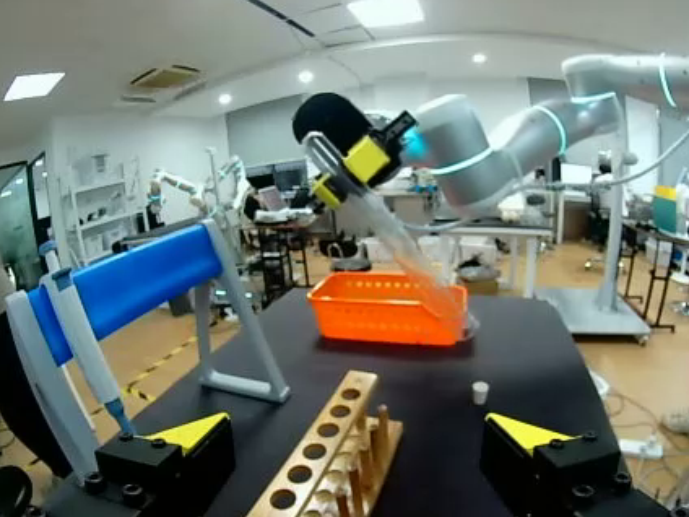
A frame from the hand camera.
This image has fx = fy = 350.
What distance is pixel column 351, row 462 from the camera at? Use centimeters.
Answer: 27.5
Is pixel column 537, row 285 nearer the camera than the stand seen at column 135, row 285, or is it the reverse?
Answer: stand seen at column 135, row 285
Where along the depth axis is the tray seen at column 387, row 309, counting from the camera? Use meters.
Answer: 0.595
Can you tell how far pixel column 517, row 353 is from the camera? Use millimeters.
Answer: 533
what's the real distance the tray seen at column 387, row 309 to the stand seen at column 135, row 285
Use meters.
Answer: 0.413
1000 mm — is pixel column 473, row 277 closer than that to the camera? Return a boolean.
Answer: False
